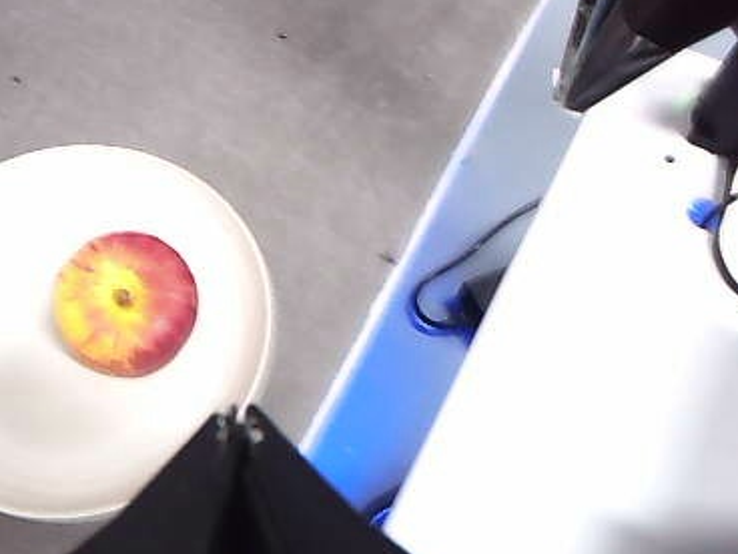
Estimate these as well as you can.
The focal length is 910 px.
the apple seen at [127, 290] physical width	75 mm
depth reading for the apple seen at [127, 290]	475 mm
